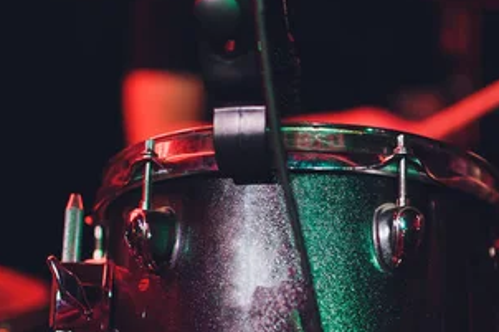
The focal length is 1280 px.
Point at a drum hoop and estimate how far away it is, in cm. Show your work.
Position in the image: (311, 157)
Endpoints: (109, 161), (496, 170)
Span in the image = sqrt((496 - 109)^2 + (170 - 161)^2) = 387 px
Physical span ≈ 24.5 cm
Depth = focal length * physical span / span in the image = 1280 * 24.5 / 387 = 81.0 cm
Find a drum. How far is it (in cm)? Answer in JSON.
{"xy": [247, 316], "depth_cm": 79.4}
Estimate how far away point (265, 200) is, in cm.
79.8
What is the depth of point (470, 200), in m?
0.877
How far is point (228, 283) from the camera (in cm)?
79.8
